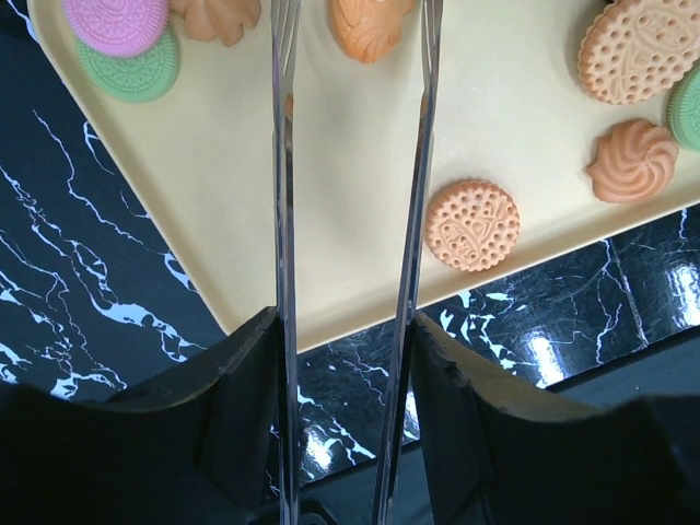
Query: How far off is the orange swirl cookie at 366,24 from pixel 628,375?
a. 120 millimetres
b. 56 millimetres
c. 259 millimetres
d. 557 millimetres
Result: c. 259 millimetres
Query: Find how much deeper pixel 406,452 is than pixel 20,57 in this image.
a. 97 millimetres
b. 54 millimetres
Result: a. 97 millimetres
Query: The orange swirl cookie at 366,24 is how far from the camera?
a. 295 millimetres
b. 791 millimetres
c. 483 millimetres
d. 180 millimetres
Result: d. 180 millimetres
